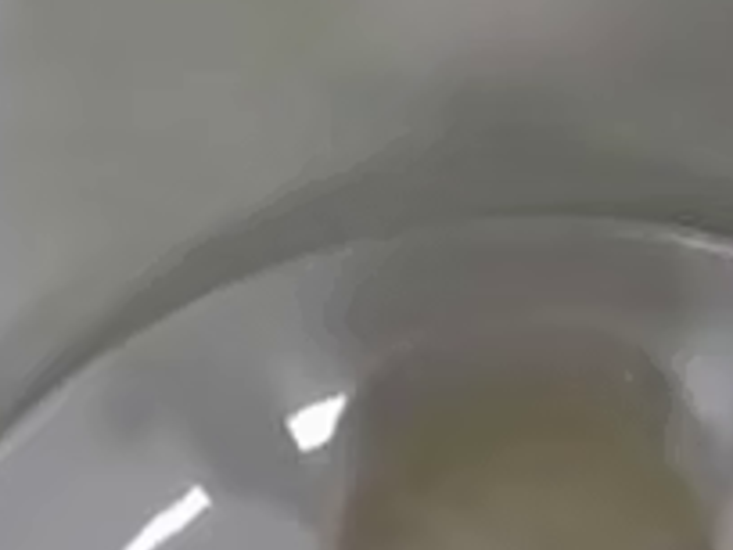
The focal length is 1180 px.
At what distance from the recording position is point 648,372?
0.800 ft

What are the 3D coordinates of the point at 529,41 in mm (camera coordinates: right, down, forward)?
(38, -53, 271)

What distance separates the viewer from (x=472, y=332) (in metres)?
0.244

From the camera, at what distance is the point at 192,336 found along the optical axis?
0.789 ft

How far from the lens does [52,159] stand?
26.8 cm

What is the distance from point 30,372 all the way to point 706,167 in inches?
6.21

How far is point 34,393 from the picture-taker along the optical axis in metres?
0.262

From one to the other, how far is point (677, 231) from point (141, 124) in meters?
0.120

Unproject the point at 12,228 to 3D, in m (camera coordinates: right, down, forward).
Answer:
(-0.076, -0.010, 0.266)

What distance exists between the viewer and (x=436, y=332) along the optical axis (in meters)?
0.243

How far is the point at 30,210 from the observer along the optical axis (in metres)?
0.267

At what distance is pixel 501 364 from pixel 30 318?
0.103 metres

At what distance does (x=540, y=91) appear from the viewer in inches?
10.60

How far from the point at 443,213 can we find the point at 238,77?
55 mm

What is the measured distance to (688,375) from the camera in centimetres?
24.6

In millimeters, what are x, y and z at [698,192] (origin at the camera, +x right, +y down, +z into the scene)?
(77, -19, 266)

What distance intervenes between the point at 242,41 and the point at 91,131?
0.128ft

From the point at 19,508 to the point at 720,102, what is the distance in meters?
0.177
